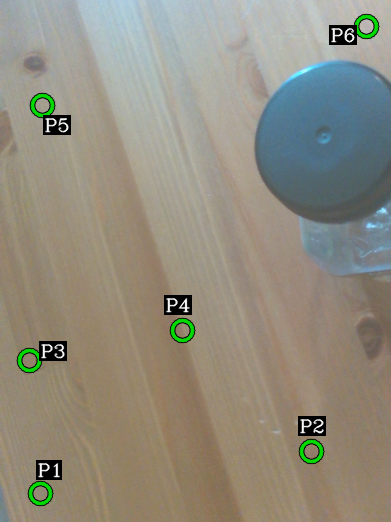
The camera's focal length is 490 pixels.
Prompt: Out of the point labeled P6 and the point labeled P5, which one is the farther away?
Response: The point labeled P5

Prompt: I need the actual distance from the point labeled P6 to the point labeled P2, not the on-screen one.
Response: Approximately 26.9 cm

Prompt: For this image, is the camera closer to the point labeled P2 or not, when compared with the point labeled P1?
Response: Yes

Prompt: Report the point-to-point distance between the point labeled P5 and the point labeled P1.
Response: Approximately 28.5 cm

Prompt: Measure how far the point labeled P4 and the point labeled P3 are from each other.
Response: Approximately 12.2 cm

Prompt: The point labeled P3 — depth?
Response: Approximately 36.7 cm

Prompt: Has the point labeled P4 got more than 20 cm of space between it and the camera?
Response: Yes

